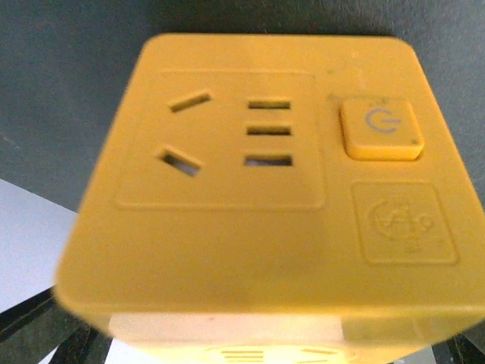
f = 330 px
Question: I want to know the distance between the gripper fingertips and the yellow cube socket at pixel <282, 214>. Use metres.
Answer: 0.052

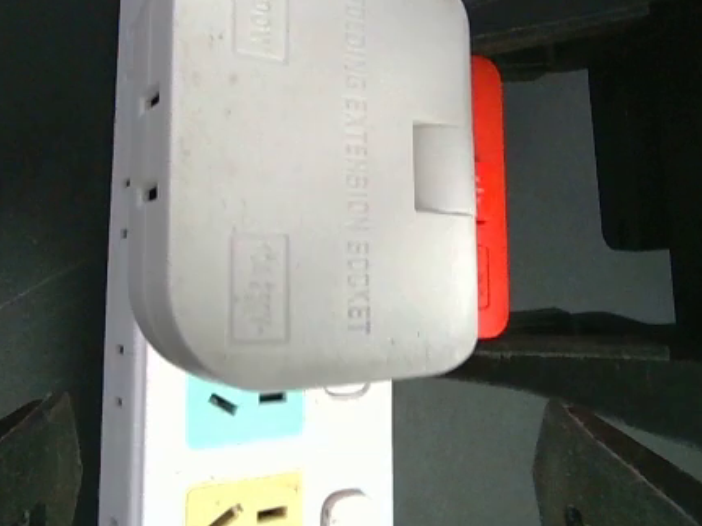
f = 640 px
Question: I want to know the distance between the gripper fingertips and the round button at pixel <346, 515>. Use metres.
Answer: 0.093

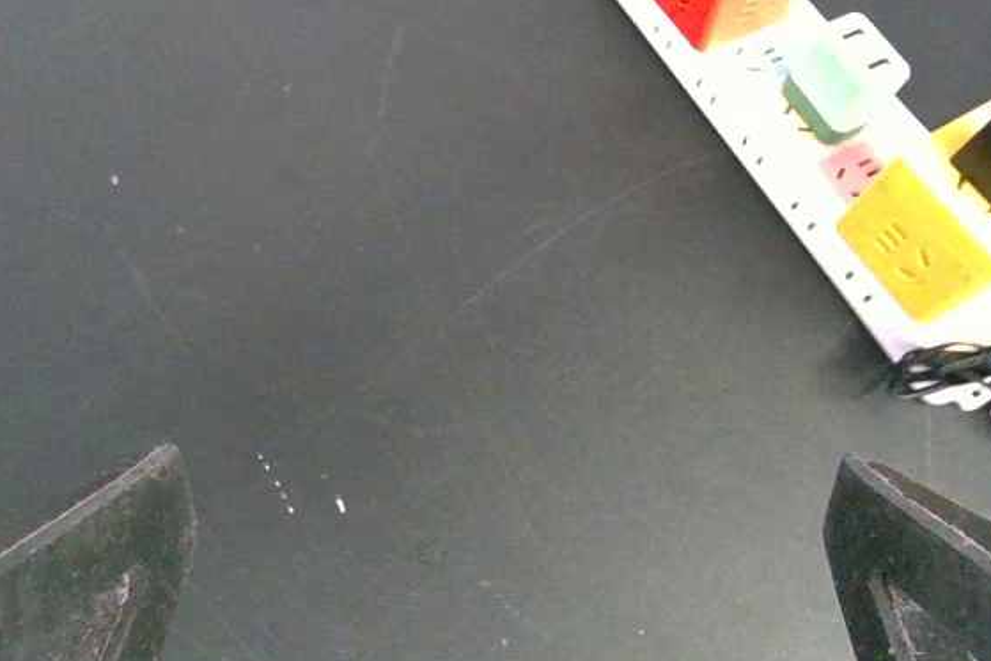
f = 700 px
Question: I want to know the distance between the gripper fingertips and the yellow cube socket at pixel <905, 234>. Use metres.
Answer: 0.252

